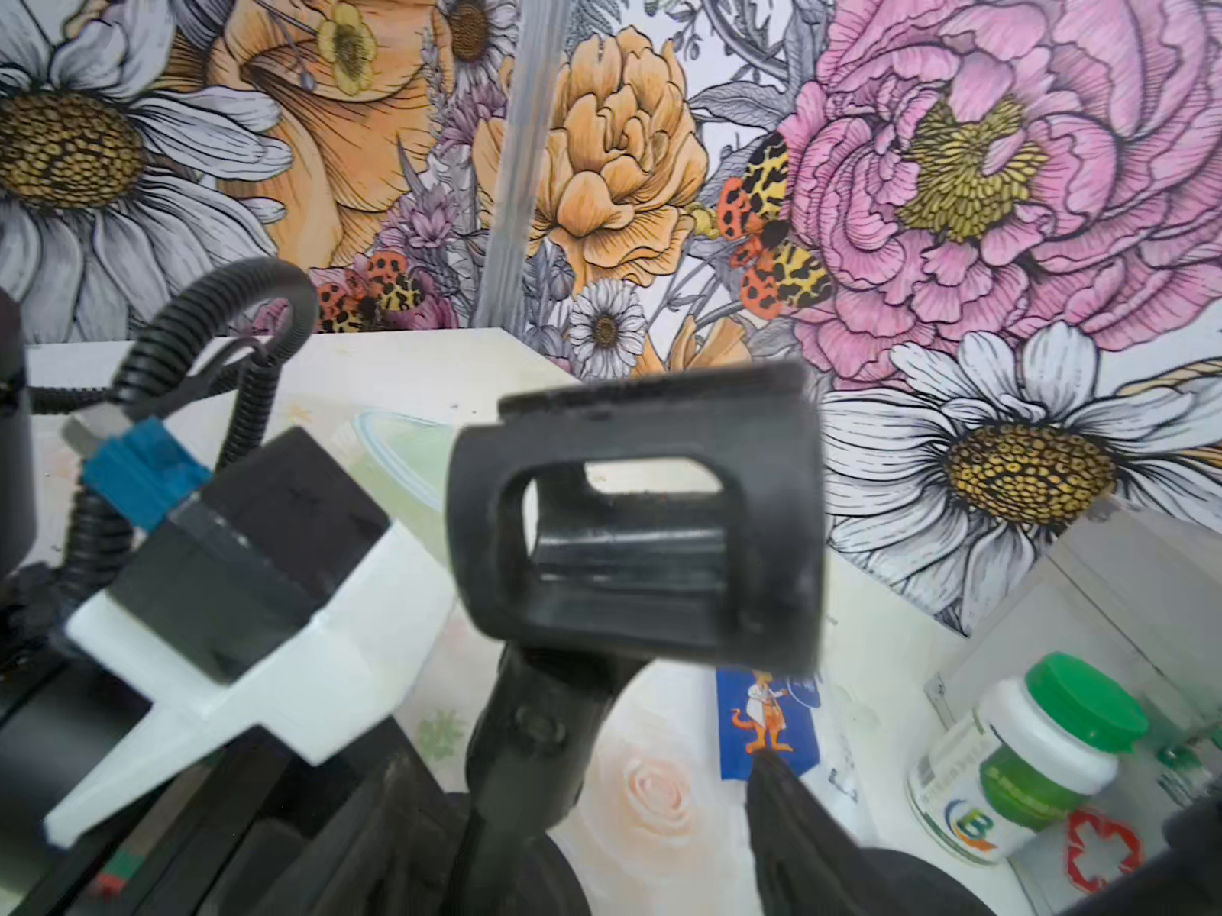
- Please, the length of the bottle @ (1029, 752) in millimetres? A rough figure will do.
- 110 millimetres
- Tell me the distance from the camera to the bottle @ (1029, 752). [millimetres] A rough figure will do.
- 235 millimetres
